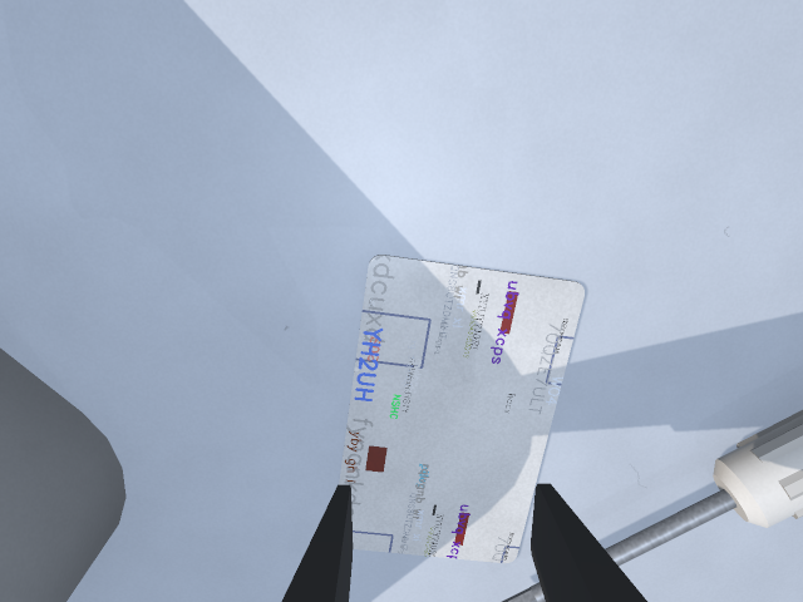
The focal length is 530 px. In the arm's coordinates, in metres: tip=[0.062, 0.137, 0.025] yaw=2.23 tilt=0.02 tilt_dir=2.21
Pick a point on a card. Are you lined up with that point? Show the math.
Card: pixel (453, 405)
Where the gripper would land: (428, 426)
Gap right in the picture ≈ 0.006 m
Gap up in the picture ≈ 0.007 m
Picture right, in the arm's axes = (cos(yaw), sin(yaw)) = (cos(2.23), sin(2.23)) = (-0.612, 0.790)
Picture up, in the arm's axes = (-sin(yaw), cos(yaw)) = (-0.790, -0.612)
Move = gap right * picture right + gap up * picture up = 0.006 * (-0.612, 0.790) + 0.007 * (-0.790, -0.612) = (-0.009, 0.000) m
New position = tip + move = (0.062, 0.137) + (-0.009, 0.000) = (0.053, 0.137) m
Distance to move = sqrt((-0.009)^2 + 0.000^2) = 0.009 m
Lined up (within 0.02 m)? 0.009 < 0.02, so yes
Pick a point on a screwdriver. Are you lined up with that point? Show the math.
Screwdriver: pixel (743, 485)
Where the gripper would land: (428, 426)
Gap right in the picture ≈ 0.077 m
Gap up in the picture ≈ -0.009 m
Picture right, in the arm's axes = (cos(yaw), sin(yaw)) = (cos(2.23), sin(2.23)) = (-0.612, 0.790)
Picture up, in the arm's axes = (-sin(yaw), cos(yaw)) = (-0.790, -0.612)
Move = gap right * picture right + gap up * picture up = 0.077 * (-0.612, 0.790) + (-0.009) * (-0.790, -0.612) = (-0.040, 0.066) m
New position = tip + move = (0.062, 0.137) + (-0.040, 0.066) = (0.022, 0.203) m
Distance to move = sqrt((-0.040)^2 + 0.066^2) = 0.077 m
Lined up (within 0.02 m)? 0.077 >= 0.02, so no
